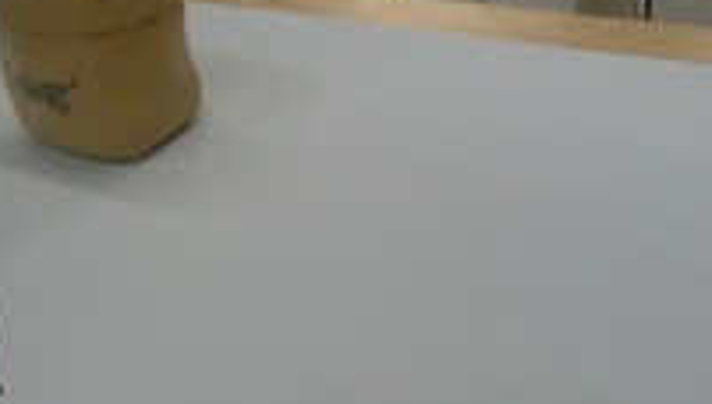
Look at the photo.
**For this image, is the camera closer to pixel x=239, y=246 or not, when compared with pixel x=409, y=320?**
No

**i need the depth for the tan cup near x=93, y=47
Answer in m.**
0.298 m

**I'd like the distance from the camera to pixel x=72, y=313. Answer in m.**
0.248 m

